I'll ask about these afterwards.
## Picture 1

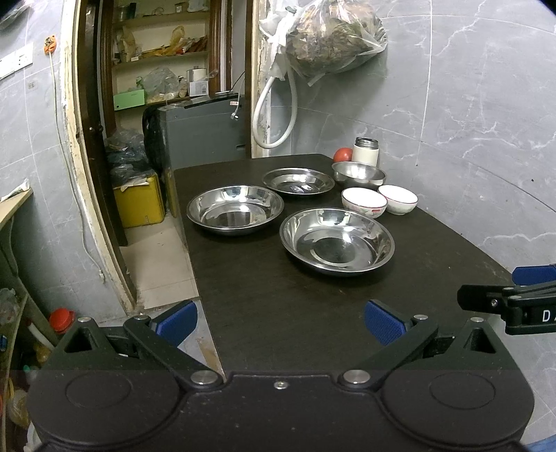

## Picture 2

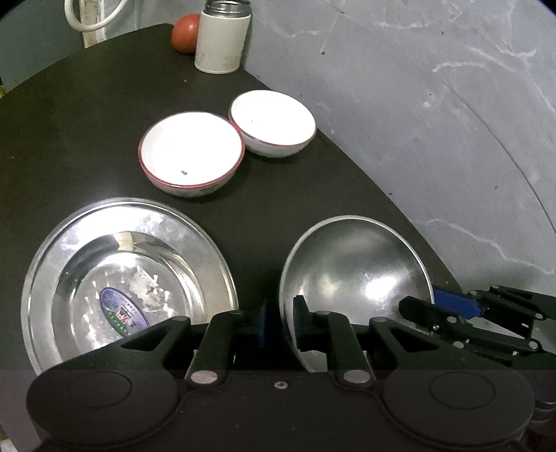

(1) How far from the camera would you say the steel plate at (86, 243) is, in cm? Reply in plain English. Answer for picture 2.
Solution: The distance from the camera to the steel plate at (86, 243) is 15.3 centimetres.
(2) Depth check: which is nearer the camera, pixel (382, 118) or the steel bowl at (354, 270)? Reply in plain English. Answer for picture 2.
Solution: From the camera's viewpoint, the closer of pixel (382, 118) and the steel bowl at (354, 270) is the steel bowl at (354, 270).
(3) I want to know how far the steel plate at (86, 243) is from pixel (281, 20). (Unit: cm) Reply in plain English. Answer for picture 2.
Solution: Straight-line distance, the steel plate at (86, 243) to pixel (281, 20): 31.3 centimetres.
